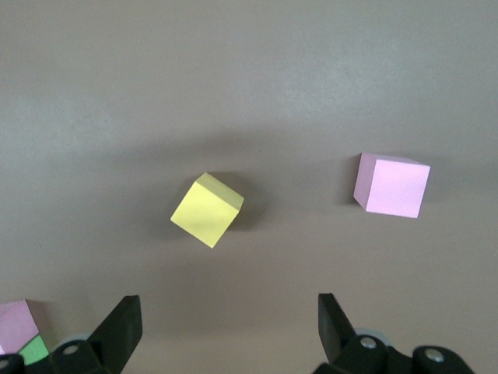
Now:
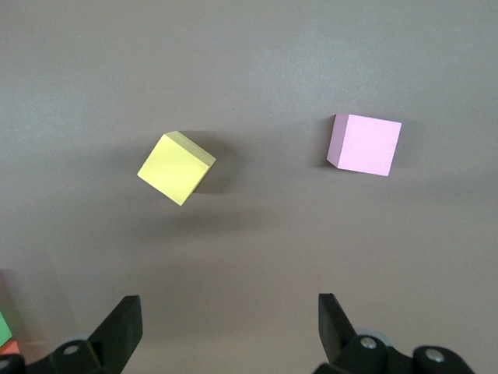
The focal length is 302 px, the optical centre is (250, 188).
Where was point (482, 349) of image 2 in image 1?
out of view
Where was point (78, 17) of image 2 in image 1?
[111, 69]
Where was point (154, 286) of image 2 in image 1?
[185, 318]
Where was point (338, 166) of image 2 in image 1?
[367, 209]
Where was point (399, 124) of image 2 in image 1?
[428, 167]
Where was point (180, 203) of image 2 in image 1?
[212, 246]
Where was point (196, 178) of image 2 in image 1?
[226, 222]
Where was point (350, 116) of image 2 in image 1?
[378, 161]
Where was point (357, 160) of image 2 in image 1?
[385, 203]
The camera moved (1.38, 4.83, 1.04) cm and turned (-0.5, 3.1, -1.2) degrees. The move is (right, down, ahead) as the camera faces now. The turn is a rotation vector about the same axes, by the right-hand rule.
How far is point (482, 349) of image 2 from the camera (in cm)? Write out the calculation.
In image 1: out of view, so can't triangulate
Estimated depth ≈ 45.9 cm
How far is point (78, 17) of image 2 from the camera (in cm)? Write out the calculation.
In image 1: (111, 69)
Lens distortion: small
Corrected for the turn = (111, 69) rotated by (0.5, -3.1, 1.2) degrees = (93, 60)
Disparity in y = 60 - 17 = 43 px
Pixels from centre = 60 - 188 = -128 px
Depth = (focal length × move down - pixels from centre × move ahead) / disparity = (302 × 4.83 - (-128) × 1.04) / 43 = (1458.66 - (-133.12)) / 43 = 1591.78 / 43 = 37.0 cm
